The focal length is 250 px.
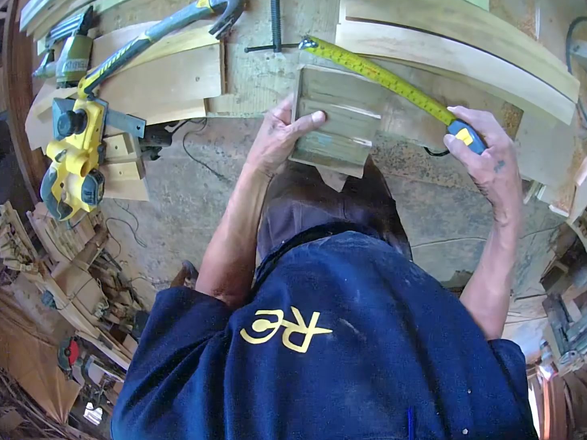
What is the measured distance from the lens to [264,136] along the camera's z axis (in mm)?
345

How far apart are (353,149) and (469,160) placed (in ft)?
0.56

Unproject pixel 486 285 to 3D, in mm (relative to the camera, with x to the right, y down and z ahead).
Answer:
(264, 85, 255)

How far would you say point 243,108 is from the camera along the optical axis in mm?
387

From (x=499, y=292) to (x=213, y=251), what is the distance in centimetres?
41.7

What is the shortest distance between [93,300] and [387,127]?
2.33m

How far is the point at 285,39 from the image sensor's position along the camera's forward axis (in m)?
0.31

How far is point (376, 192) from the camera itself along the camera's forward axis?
2.221 ft

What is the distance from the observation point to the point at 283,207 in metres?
0.55

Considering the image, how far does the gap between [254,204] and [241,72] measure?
0.22 meters

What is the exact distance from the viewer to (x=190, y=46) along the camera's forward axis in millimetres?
283

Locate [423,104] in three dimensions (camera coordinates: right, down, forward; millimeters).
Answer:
(171, -155, 272)

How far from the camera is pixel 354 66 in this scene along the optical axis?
250 millimetres

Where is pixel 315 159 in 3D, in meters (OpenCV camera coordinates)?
(0.036, -0.099, 0.400)

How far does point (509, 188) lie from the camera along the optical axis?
208 mm

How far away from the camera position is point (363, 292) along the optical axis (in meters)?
0.23
